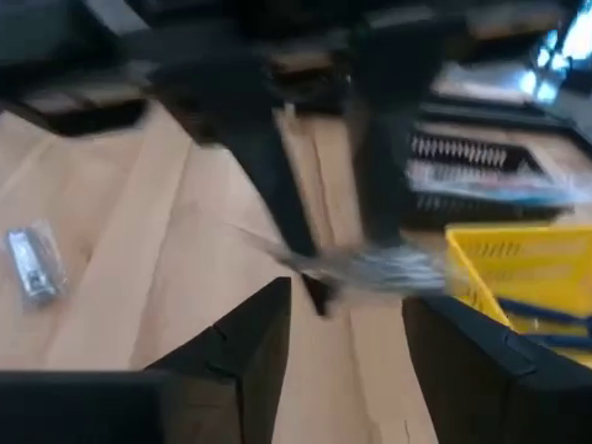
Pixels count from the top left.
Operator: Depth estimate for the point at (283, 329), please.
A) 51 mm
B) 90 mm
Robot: B) 90 mm
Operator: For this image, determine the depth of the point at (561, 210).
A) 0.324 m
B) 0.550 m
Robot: A) 0.324 m
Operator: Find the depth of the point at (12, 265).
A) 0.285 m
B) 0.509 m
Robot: A) 0.285 m
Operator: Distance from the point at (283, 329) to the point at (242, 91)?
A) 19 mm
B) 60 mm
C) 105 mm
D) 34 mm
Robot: B) 60 mm
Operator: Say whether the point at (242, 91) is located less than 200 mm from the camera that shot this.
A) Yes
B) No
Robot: A) Yes
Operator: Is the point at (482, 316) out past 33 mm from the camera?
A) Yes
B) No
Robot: A) Yes
